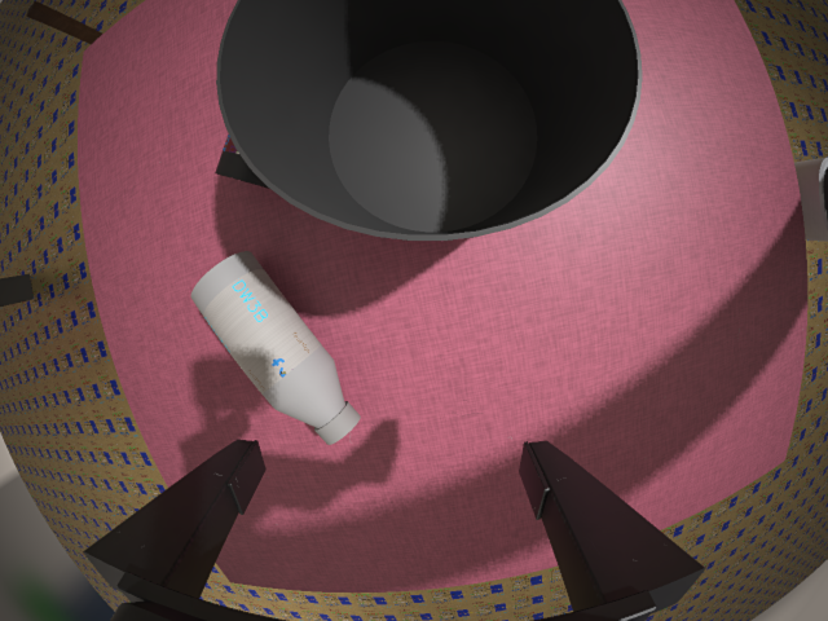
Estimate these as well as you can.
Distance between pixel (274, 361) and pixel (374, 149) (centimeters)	14.6 cm
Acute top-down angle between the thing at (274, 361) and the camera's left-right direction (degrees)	52°
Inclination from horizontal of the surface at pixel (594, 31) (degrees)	90°
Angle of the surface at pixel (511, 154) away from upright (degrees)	90°
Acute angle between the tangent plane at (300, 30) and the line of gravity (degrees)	1°
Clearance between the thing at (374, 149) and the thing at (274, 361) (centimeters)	6.8 cm
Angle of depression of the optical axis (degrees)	79°
